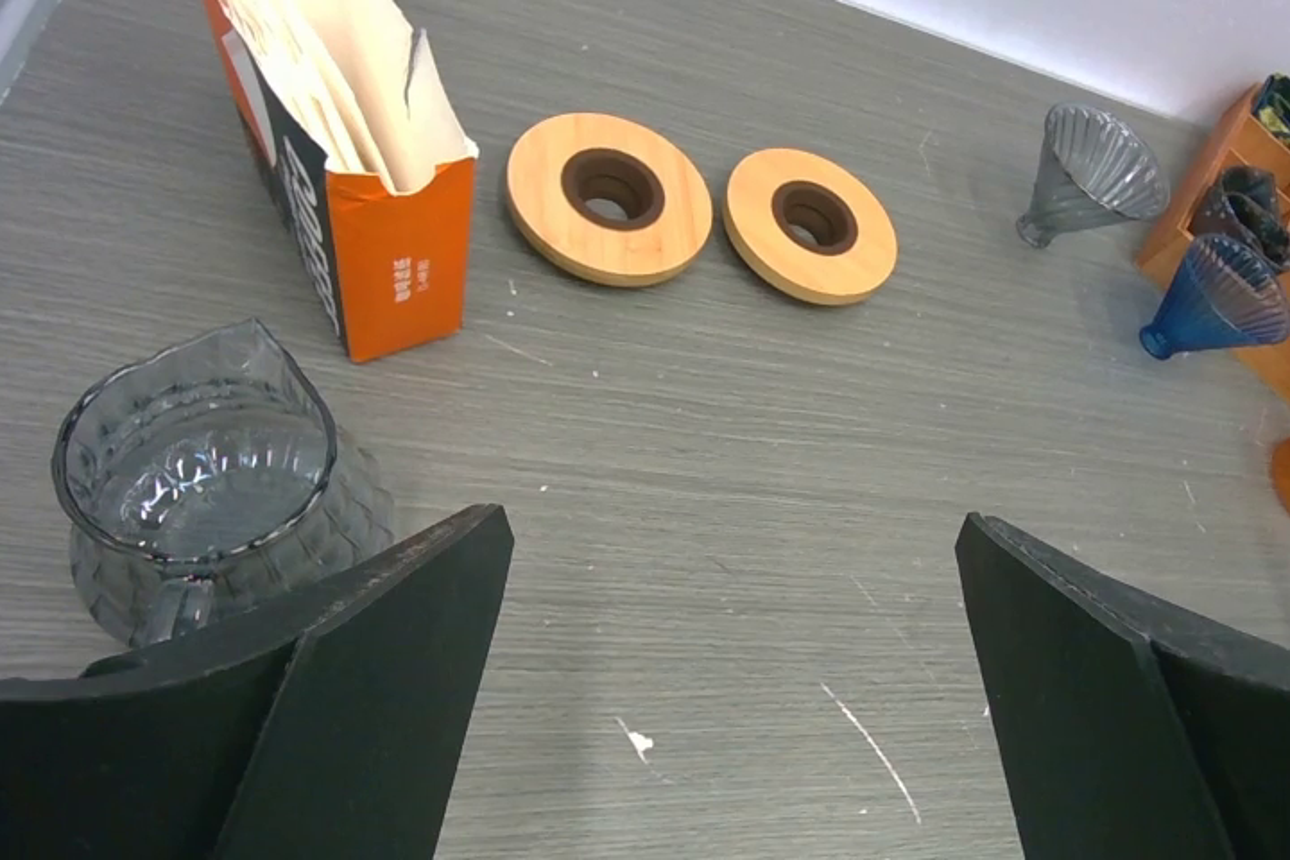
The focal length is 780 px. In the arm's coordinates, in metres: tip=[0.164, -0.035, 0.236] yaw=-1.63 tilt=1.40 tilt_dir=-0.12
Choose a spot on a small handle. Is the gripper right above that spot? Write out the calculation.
Small handle: at (185, 595)
Where the gripper would land: (549, 720)
Error right in the image ≈ -0.127 m
Error up in the image ≈ 0.018 m
Image right, in the arm's axes = (cos(yaw), sin(yaw)) = (cos(-1.63), sin(-1.63)) = (-0.059, -0.998)
Image up, in the arm's axes = (-sin(yaw), cos(yaw)) = (0.998, -0.059)
Move = error right × image right + error up × image up = -0.127 × (-0.059, -0.998) + 0.018 × (0.998, -0.059) = (0.025, 0.126) m
Goal = tip + move = (0.164, -0.035) + (0.025, 0.126) = (0.189, 0.091) m
Length of the move = √(0.025² + 0.126²) = 0.128 m
Lined up (within 0.02 m)? 0.128 ≥ 0.02, so no
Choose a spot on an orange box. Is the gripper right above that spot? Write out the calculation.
Orange box: at (380, 240)
Where the gripper would land: (549, 720)
Error right in the image ≈ -0.098 m
Error up in the image ≈ 0.154 m
Image right, in the arm's axes = (cos(yaw), sin(yaw)) = (cos(-1.63), sin(-1.63)) = (-0.059, -0.998)
Image up, in the arm's axes = (-sin(yaw), cos(yaw)) = (0.998, -0.059)
Move = error right × image right + error up × image up = -0.098 × (-0.059, -0.998) + 0.154 × (0.998, -0.059) = (0.159, 0.089) m
Goal = tip + move = (0.164, -0.035) + (0.159, 0.089) = (0.323, 0.054) m
Length of the move = √(0.159² + 0.089²) = 0.182 m
Lined up (within 0.02 m)? 0.182 ≥ 0.02, so no
